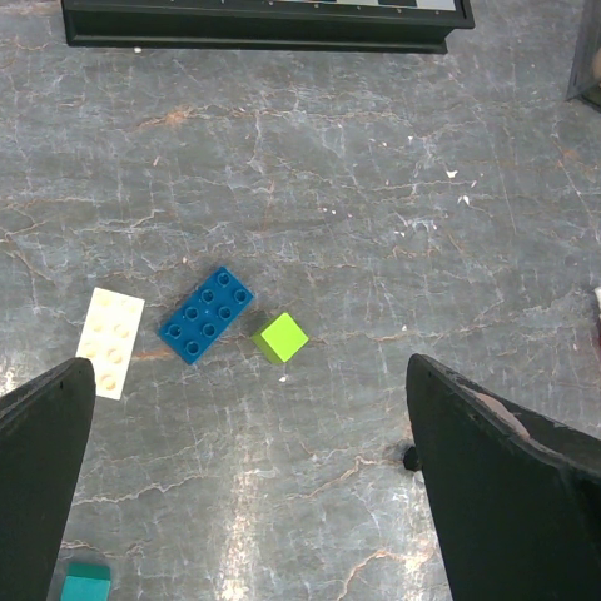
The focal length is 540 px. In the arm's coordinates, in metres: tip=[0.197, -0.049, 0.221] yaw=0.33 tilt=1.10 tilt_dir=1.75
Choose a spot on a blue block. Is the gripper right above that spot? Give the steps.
Blue block: pixel (222, 297)
Where the gripper would land: (155, 392)
Gap right in the image ≈ 0.042 m
Gap up in the image ≈ 0.063 m
Image right, in the arm's axes = (cos(yaw), sin(yaw)) = (cos(0.33), sin(0.33)) = (0.946, 0.324)
Image up, in the arm's axes = (-sin(yaw), cos(yaw)) = (-0.324, 0.946)
Move = gap right × image right + gap up × image up = 0.042 × (0.946, 0.324) + 0.063 × (-0.324, 0.946) = (0.019, 0.073) m
Goal = tip + move = (0.197, -0.049) + (0.019, 0.073) = (0.216, 0.024) m
Distance to move = √(0.019² + 0.073²) = 0.075 m
Lined up (within 0.02 m)? 0.075 ≥ 0.02, so no
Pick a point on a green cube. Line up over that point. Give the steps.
Green cube: pixel (281, 337)
Where the gripper would land: (155, 392)
Gap right in the image ≈ 0.079 m
Gap up in the image ≈ 0.035 m
Image right, in the arm's axes = (cos(yaw), sin(yaw)) = (cos(0.33), sin(0.33)) = (0.946, 0.324)
Image up, in the arm's axes = (-sin(yaw), cos(yaw)) = (-0.324, 0.946)
Move = gap right × image right + gap up × image up = 0.079 × (0.946, 0.324) + 0.035 × (-0.324, 0.946) = (0.063, 0.059) m
Goal = tip + move = (0.197, -0.049) + (0.063, 0.059) = (0.260, 0.010) m
Distance to move = √(0.063² + 0.059²) = 0.086 m
Already lined up (within 0.02 m)? 0.086 ≥ 0.02, so no
